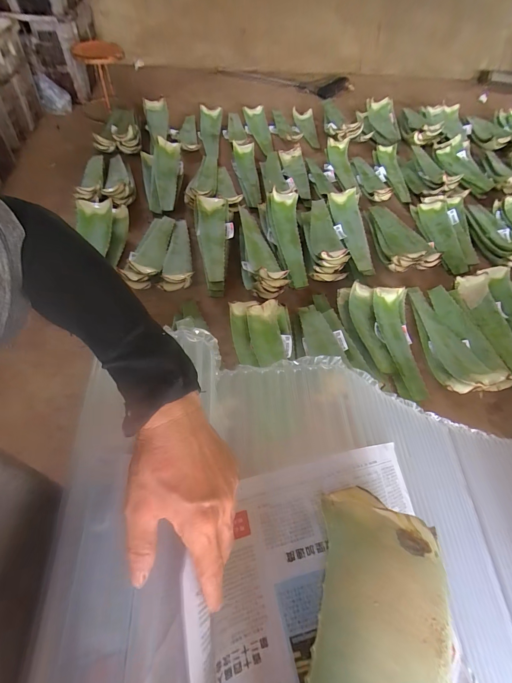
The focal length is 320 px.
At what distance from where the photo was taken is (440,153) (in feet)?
5.87

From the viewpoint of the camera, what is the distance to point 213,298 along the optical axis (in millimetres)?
1102

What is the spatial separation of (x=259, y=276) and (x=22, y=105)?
145.9 cm

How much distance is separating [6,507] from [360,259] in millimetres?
1204

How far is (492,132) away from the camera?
6.787 ft

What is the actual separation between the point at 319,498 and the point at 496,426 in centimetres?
92.4

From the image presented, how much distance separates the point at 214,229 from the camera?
116.5 cm

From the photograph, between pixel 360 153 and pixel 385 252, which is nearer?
pixel 385 252

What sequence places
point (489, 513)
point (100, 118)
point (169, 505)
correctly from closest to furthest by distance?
point (169, 505)
point (489, 513)
point (100, 118)

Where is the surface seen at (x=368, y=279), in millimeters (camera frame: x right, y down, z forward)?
(435, -241, 1224)

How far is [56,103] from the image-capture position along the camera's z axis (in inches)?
67.52

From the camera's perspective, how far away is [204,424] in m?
0.26

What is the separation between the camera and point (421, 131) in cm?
184.0

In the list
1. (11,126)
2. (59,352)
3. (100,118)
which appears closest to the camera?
(59,352)

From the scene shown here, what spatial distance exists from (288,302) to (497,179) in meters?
1.46

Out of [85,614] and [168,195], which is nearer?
[85,614]

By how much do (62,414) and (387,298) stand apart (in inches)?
42.01

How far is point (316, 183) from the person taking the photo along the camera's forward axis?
1.60 meters

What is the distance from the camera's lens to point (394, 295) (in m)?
1.10

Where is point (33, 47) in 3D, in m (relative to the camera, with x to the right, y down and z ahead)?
(-1.099, -1.451, 1.560)

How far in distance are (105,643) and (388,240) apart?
143.3cm

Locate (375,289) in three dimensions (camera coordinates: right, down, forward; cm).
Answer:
(41.1, -17.8, 108.5)
